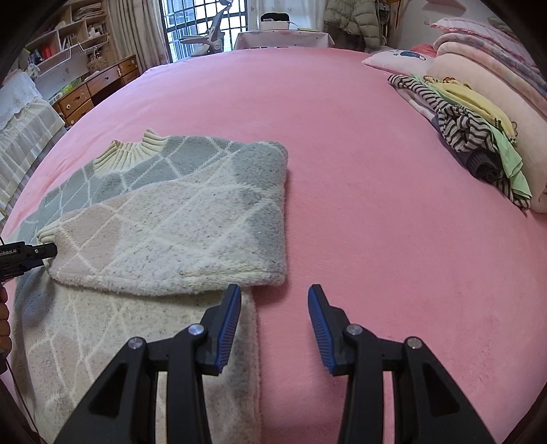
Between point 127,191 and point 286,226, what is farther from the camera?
point 127,191

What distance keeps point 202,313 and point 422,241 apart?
22.5cm

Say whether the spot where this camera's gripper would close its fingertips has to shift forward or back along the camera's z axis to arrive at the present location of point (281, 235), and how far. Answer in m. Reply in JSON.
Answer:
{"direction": "forward", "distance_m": 0.035}

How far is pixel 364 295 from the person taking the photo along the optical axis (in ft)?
0.51

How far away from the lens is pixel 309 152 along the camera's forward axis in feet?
0.85

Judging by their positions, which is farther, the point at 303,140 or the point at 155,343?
the point at 303,140

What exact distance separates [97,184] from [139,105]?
370mm

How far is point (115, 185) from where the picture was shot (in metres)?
0.23

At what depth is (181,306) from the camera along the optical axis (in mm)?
147

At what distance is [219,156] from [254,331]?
0.704 feet

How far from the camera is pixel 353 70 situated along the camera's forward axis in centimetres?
56.2

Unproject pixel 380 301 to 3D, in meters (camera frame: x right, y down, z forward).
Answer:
(0.089, 0.056, 0.153)

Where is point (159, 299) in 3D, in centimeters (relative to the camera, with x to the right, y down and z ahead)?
(-9.6, 5.3, 15.0)

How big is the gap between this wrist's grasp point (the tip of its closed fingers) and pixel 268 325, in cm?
3.7

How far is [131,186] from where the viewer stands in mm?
227

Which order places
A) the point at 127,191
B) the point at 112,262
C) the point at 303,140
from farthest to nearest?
the point at 303,140 → the point at 127,191 → the point at 112,262

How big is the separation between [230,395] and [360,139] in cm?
35.4

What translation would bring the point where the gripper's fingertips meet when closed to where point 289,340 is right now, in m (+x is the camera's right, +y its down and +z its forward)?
(0.010, 0.041, 0.011)

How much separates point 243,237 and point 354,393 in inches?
4.89

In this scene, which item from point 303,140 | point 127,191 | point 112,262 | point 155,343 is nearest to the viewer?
point 155,343

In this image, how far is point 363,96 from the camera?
407mm

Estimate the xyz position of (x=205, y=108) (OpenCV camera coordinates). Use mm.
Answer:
(-139, -259, 352)

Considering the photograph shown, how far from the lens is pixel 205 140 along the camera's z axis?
26.9 cm

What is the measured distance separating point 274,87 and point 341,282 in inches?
18.39

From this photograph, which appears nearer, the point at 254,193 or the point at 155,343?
the point at 155,343

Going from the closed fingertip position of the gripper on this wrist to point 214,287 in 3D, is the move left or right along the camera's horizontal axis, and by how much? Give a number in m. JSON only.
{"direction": "left", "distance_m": 0.043}

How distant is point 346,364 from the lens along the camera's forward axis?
63 mm
